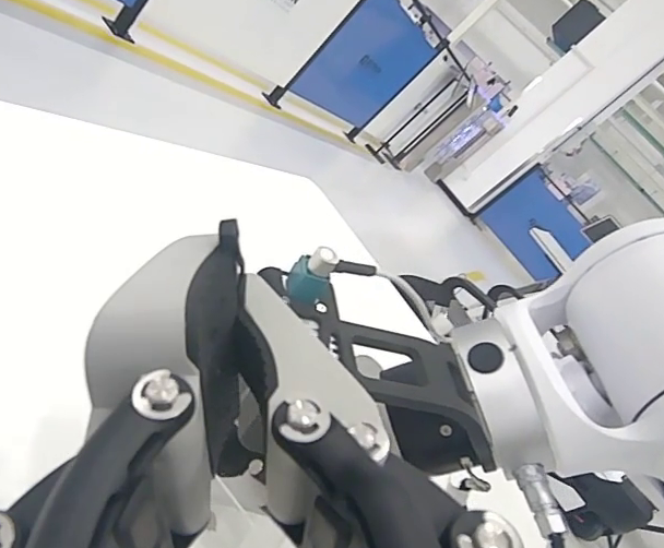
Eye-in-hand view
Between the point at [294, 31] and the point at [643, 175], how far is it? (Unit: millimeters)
4231 mm
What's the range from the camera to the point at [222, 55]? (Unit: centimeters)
290 cm
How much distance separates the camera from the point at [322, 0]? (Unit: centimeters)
306 cm
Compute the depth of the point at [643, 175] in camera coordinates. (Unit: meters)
5.72 m
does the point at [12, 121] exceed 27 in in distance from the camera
No
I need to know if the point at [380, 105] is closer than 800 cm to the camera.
Yes
